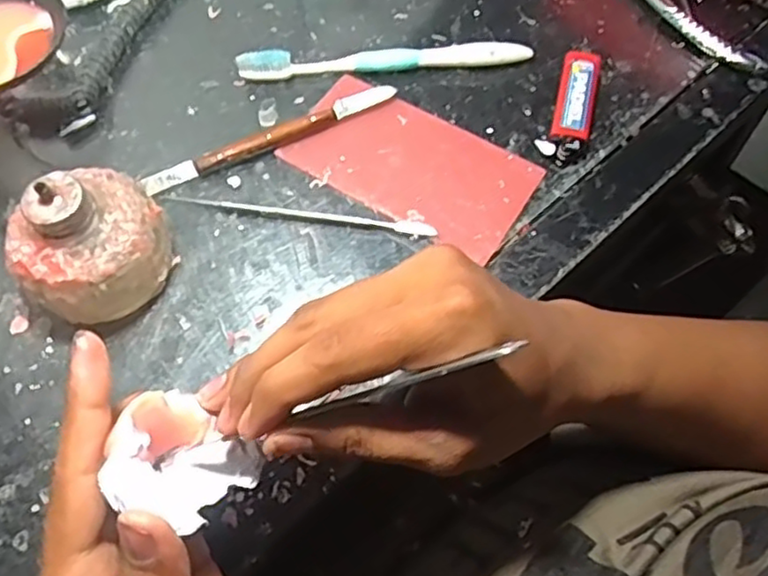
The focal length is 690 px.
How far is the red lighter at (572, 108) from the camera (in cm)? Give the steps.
Edge pixels: (595, 53), (556, 165)
True size across the line of sight ≈ 7.3 cm
Apparent size = √((595 - 556)² + (165 - 53)²) = 119 px
Distance from the camera = focal length × true size / apparent size = 690 × 7.3 / 119 = 42.3 cm
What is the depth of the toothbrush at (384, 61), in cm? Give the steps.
Edge pixels: (235, 66), (533, 57)
True size across the line of sight ≈ 19.1 cm
Apparent size = √((533 - 235)² + (66 - 57)²) = 298 px
Distance from the camera = focal length × true size / apparent size = 690 × 19.1 / 298 = 44.2 cm
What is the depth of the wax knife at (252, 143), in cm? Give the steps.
Edge pixels: (143, 190), (395, 89)
True size across the line of sight ≈ 16.5 cm
Apparent size = √((395 - 143)² + (190 - 89)²) = 271 px
Distance from the camera = focal length × true size / apparent size = 690 × 16.5 / 271 = 42.0 cm
